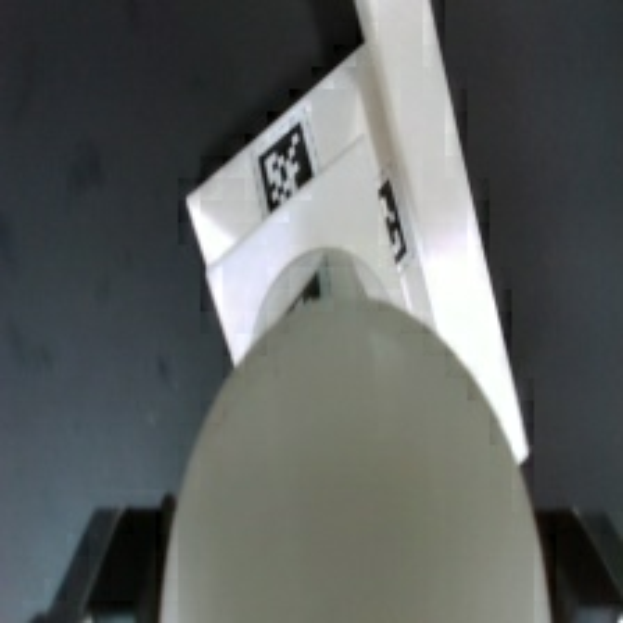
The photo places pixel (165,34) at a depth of 19 centimeters.
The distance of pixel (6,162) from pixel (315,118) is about 14 centimeters.
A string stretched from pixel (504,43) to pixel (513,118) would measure 2 centimeters.
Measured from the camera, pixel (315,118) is 18 centimeters away.
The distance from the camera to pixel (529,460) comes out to 22 centimeters.
